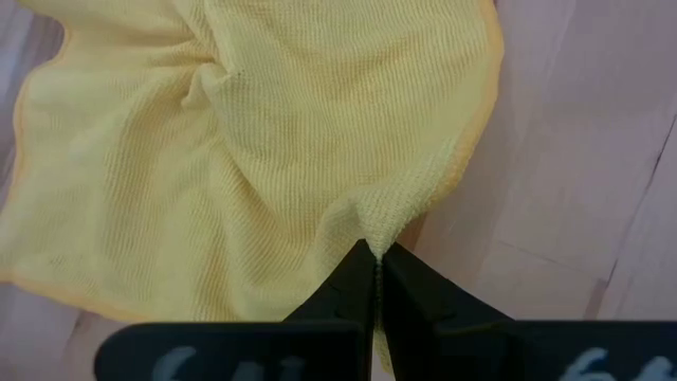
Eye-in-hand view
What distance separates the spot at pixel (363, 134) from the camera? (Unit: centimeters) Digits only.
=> 15.3
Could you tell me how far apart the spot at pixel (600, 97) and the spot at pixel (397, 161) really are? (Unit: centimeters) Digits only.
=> 9.0
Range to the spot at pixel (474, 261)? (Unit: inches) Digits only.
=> 5.7
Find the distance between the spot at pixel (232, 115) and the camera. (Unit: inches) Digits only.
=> 6.1
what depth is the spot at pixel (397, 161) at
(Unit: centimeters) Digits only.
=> 14.8
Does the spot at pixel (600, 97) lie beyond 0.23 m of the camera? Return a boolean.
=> false
